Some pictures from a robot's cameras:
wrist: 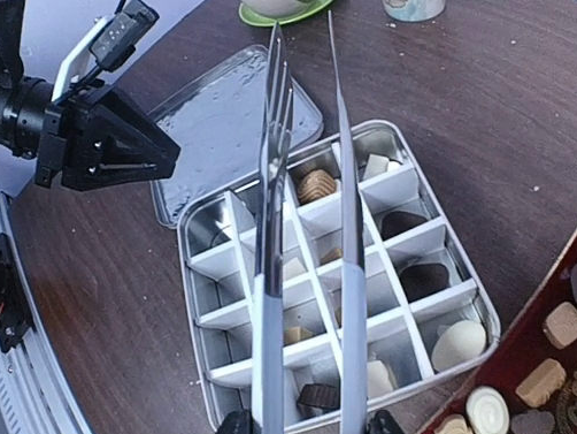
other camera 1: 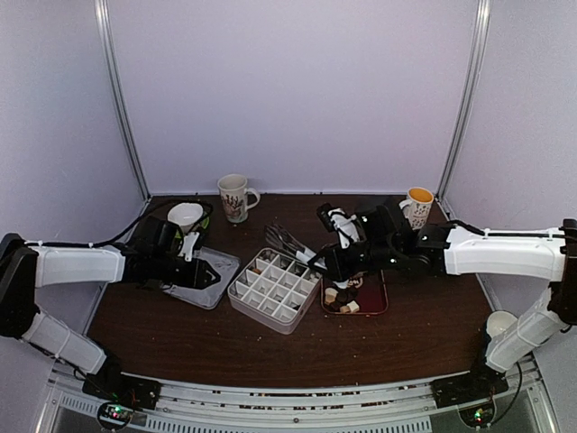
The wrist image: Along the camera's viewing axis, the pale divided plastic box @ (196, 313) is 26.5 cm out.
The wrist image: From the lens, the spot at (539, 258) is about 23.9 cm away.
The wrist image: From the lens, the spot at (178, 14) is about 61.9 cm away.
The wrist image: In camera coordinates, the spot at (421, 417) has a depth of 22.4 cm.
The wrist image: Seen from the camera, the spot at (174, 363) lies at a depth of 30.6 cm.
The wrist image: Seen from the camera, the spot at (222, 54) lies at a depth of 48.4 cm.
